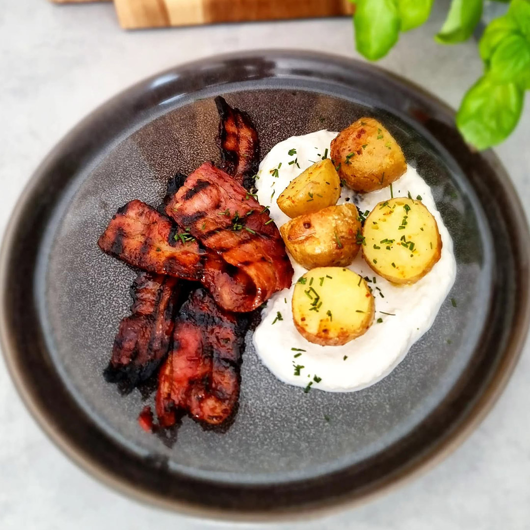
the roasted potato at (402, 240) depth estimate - 0.405 meters
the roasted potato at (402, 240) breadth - 0.039 meters
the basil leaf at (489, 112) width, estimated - 0.034 meters
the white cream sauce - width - 0.096 meters
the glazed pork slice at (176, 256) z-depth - 0.429 meters
